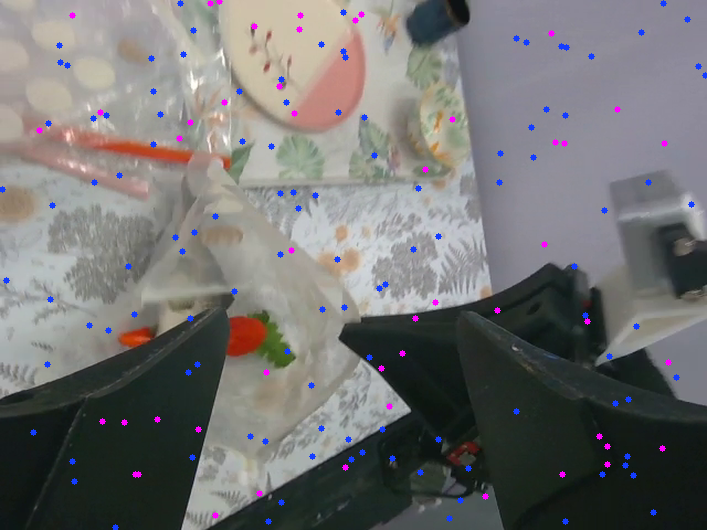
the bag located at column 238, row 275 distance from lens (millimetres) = 312
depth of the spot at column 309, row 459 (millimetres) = 533
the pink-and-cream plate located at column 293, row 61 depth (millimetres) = 525
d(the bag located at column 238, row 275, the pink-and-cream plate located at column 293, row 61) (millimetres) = 335
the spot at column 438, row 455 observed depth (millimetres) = 636
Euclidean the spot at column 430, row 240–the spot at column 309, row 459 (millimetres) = 375
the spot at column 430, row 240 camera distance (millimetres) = 701
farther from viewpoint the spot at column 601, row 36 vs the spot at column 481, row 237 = spot at column 481, row 237
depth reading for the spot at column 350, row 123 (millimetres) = 592
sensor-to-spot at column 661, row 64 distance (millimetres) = 599
